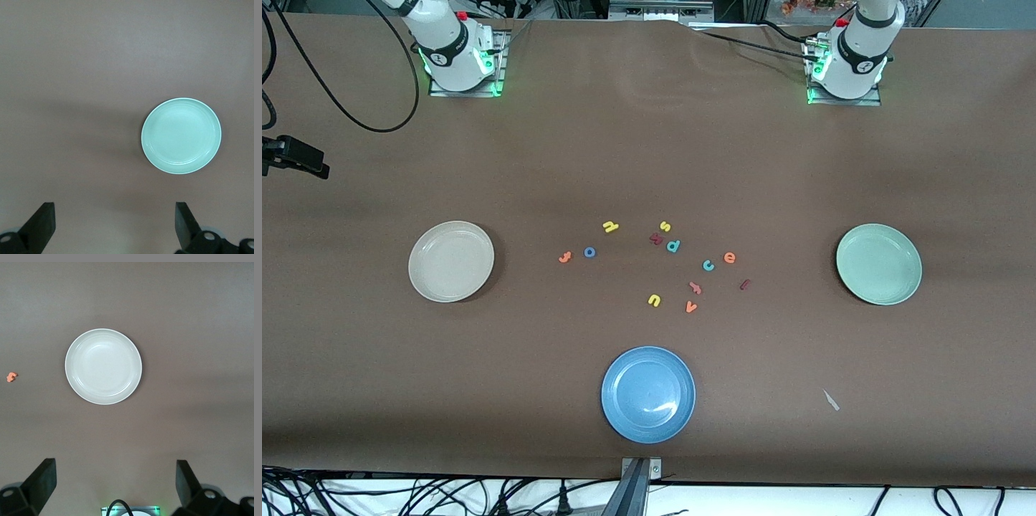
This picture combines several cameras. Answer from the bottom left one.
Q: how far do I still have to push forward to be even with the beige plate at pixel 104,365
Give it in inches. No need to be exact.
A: 16 inches.
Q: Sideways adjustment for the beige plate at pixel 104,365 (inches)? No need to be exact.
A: 2 inches left.
